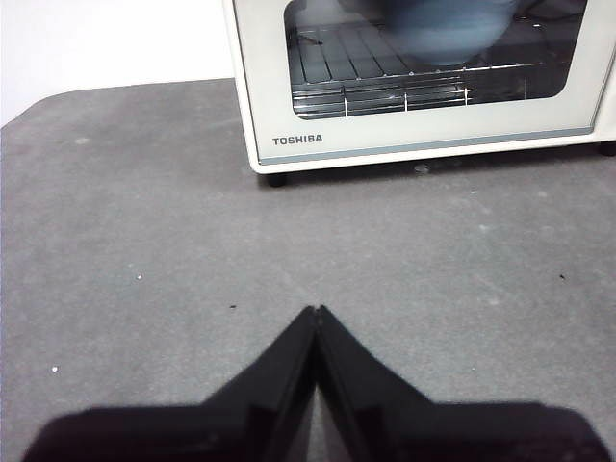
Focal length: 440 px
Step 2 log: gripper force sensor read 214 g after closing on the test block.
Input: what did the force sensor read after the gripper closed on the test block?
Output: It read 214 g.
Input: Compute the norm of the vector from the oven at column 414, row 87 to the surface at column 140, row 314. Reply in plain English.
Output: The oven at column 414, row 87 and the surface at column 140, row 314 sit about 26.6 centimeters from each other.
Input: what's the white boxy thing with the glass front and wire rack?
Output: It's a Toshiba toaster oven.
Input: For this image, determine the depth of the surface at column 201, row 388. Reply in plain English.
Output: The scene depth at the surface at column 201, row 388 is 24.0 centimeters.
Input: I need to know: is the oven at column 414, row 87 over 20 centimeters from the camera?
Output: Yes.
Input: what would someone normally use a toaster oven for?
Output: It's normally used for toasting, baking or reheating food.
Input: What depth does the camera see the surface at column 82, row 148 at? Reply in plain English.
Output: The z-distance from the camera to the surface at column 82, row 148 is 50.9 centimeters.
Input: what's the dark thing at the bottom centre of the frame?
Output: the gripper's jaws
